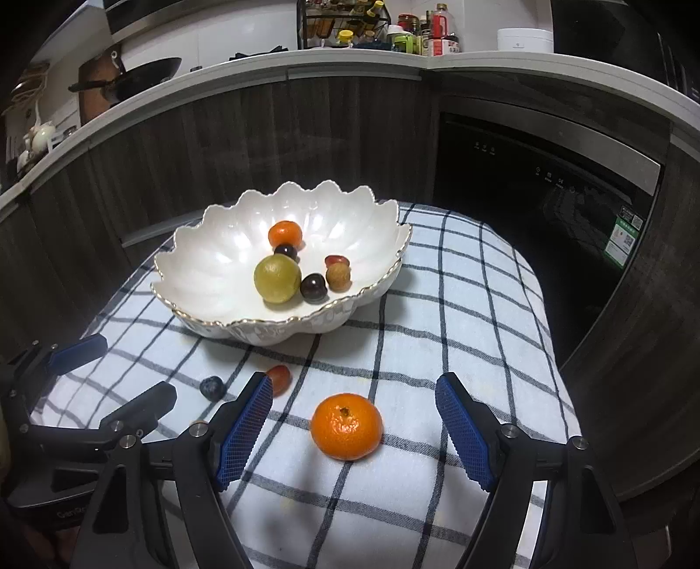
If the scalloped white dish located at (205,285) were pushed directly away from the centre of the photo, which way would it move in the image, right or left?
Answer: left
If a pan meant to centre the scalloped white dish located at (205,285) went the wrong way, which edge of the view would the scalloped white dish located at (205,285) drift toward, right or left?
Answer: left
If both were the same real size, which would look smaller in the photo: the large orange located at (346,423) or the yellow-green round fruit located at (278,275)?
Answer: the yellow-green round fruit
